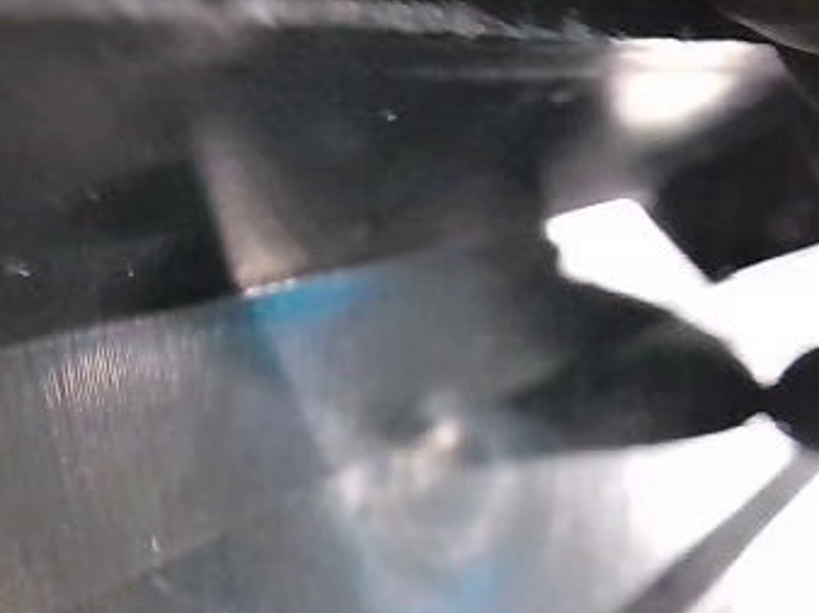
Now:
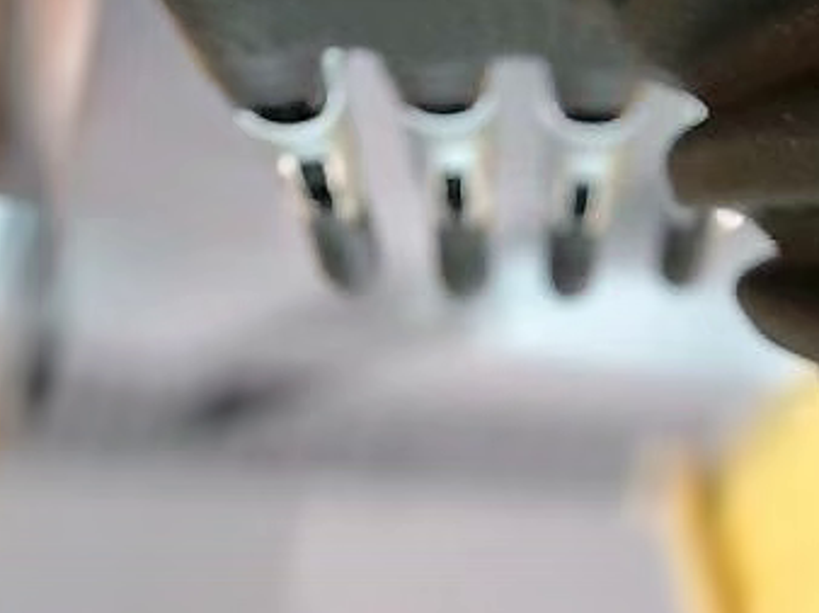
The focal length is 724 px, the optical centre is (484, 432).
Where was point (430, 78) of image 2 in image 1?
moved
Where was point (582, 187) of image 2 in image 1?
moved
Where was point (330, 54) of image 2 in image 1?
moved
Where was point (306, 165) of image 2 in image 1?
moved
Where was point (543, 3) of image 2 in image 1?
moved
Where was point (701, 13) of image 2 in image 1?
on the gripper
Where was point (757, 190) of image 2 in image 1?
on the gripper
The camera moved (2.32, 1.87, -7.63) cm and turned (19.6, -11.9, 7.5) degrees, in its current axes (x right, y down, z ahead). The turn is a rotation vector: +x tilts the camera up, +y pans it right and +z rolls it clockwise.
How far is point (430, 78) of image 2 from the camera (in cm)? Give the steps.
Same point in image 1: it moved, so can't triangulate
Depth by eye ≈ 10.4 cm
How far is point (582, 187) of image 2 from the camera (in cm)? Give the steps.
Same point in image 1: it moved, so can't triangulate
Depth by eye ≈ 14.4 cm
